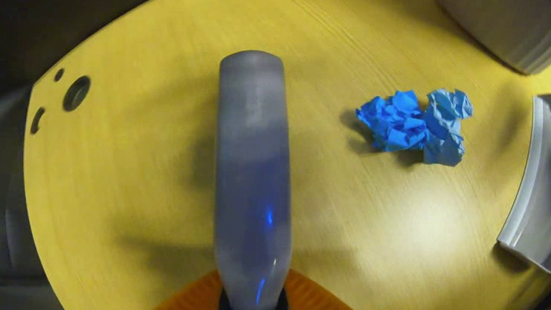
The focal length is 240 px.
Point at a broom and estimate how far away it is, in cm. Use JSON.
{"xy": [253, 171], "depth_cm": 10.0}
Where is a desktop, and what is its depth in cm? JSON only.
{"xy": [137, 186], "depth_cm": 16.7}
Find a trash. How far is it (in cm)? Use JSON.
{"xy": [413, 125], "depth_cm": 11.8}
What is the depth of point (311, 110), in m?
0.158
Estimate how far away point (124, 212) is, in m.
0.163
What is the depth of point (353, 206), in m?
0.136
